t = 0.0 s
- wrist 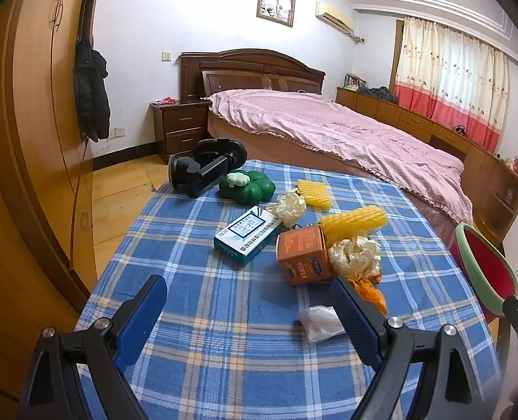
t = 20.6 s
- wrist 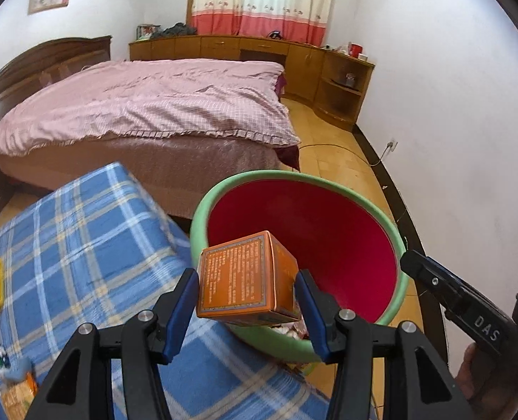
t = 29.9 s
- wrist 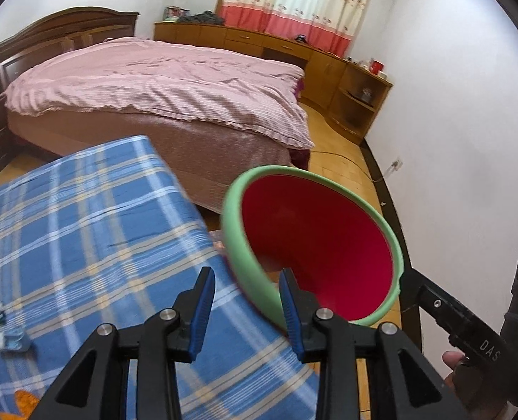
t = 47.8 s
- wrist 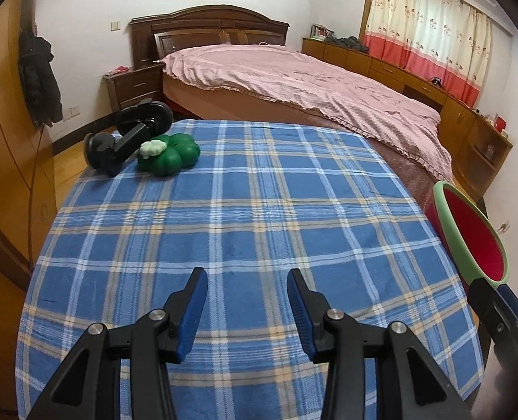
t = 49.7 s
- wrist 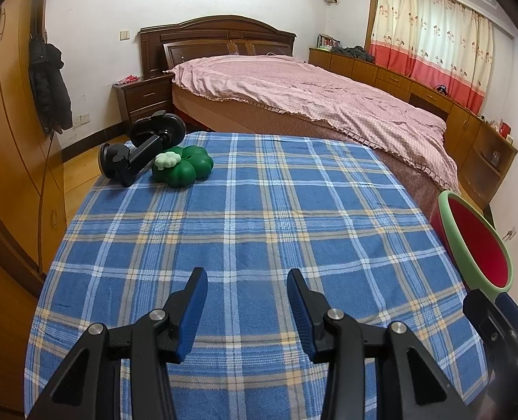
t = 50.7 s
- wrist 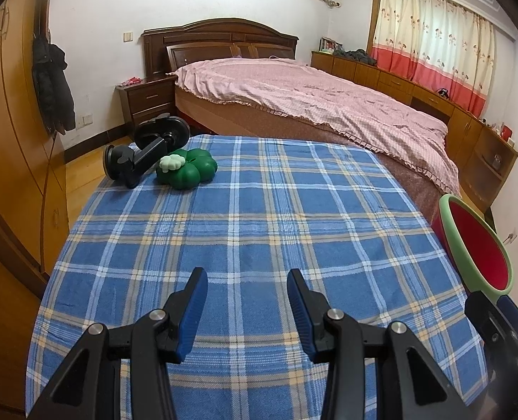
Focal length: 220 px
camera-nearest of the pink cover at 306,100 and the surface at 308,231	the surface at 308,231
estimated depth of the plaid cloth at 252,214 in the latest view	28.0 centimeters
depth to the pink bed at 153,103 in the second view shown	64.8 centimeters
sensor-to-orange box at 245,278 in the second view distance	10.4 centimeters
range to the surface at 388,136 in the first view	140.9 centimeters
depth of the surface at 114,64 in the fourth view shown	123.4 centimeters
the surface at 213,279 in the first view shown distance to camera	23.1 centimeters
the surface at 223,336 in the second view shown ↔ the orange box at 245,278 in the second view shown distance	9.3 centimeters
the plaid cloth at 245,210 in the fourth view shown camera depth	25.2 centimeters
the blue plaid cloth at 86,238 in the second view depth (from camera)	20.2 centimeters
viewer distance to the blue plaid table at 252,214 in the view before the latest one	27.2 centimeters
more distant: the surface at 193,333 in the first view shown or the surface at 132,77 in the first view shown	the surface at 132,77 in the first view shown
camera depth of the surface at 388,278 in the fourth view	20.2 centimeters
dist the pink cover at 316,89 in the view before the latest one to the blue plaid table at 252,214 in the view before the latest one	127.2 centimeters
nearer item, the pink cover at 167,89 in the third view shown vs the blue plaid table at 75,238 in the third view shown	the blue plaid table
